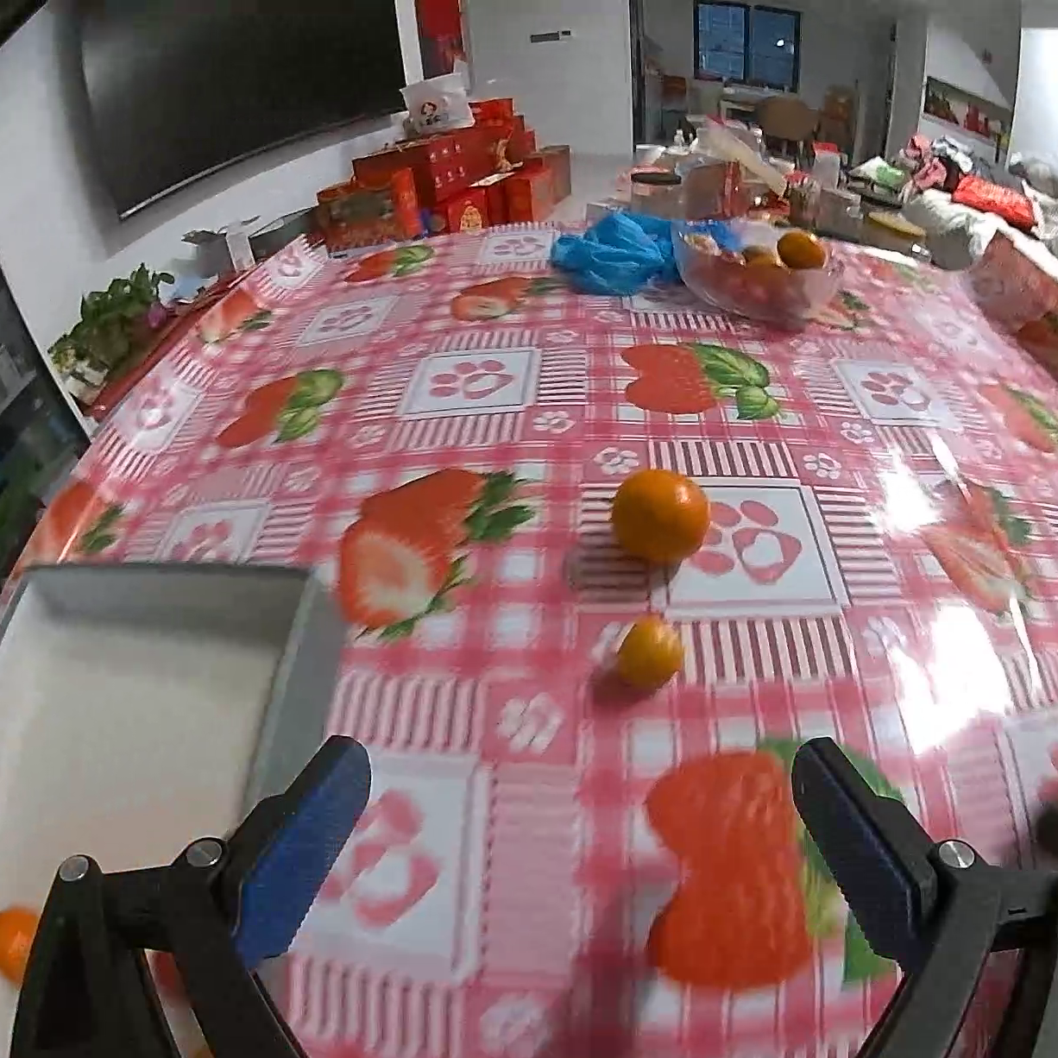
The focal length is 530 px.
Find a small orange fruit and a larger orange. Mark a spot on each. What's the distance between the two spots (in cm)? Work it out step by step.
Small orange fruit: at (649, 656), depth ≈ 16.0 cm
Larger orange: at (658, 508), depth ≈ 17.8 cm
Offset across the image ≈ 4.8 cm
Depth offset = 17.8 − 16.0 = 1.8 cm
Distance = √(offset across the image² + depth offset²) = √(4.8² + 1.8²) = 5.1 cm
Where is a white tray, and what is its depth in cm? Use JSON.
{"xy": [135, 702], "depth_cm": 16.3}
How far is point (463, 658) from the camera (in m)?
0.179
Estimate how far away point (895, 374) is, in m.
0.281
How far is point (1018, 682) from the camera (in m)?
0.157
